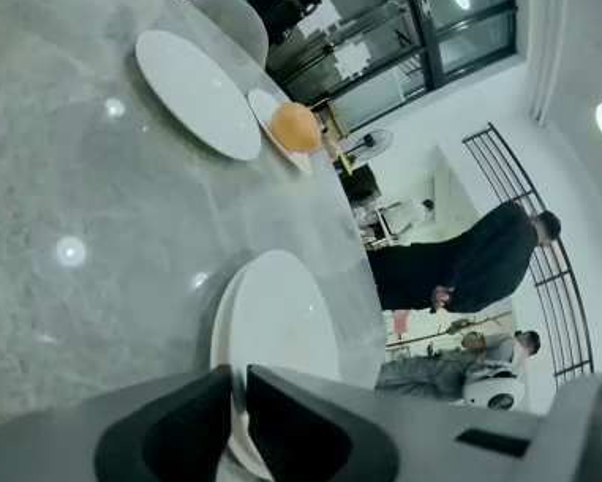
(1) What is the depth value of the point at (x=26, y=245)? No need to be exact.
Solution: 5 centimetres
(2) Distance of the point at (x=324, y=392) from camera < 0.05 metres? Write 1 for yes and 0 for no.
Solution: 0
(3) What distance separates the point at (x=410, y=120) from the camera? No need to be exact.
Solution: 383 centimetres
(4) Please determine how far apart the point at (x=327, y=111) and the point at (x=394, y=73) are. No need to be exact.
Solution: 130 centimetres
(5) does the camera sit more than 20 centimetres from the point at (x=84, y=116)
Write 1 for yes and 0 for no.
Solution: 0
